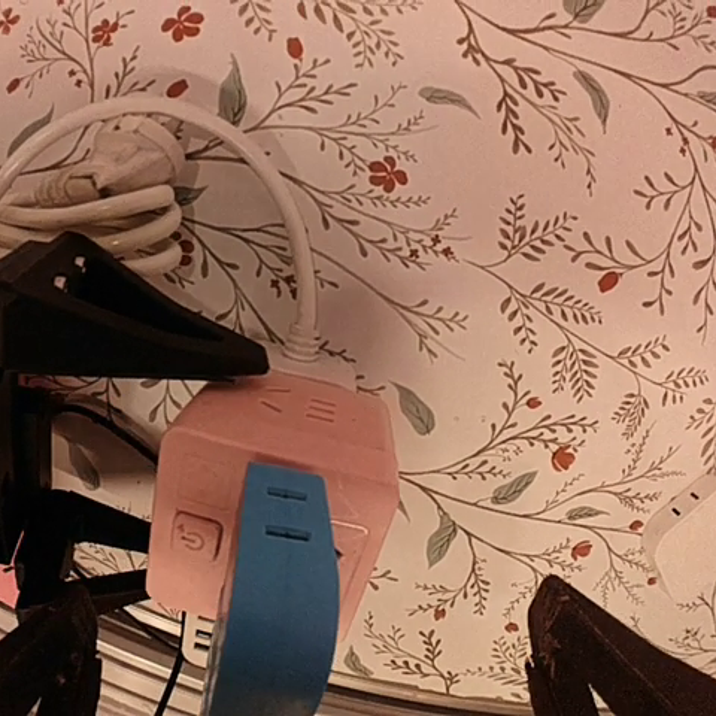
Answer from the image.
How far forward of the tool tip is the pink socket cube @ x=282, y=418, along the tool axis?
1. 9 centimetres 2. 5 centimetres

2

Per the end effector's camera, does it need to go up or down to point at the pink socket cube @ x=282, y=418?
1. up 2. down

1

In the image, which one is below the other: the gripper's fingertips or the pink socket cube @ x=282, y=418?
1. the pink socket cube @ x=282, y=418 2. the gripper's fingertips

2

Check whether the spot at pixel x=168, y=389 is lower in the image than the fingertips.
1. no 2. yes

1

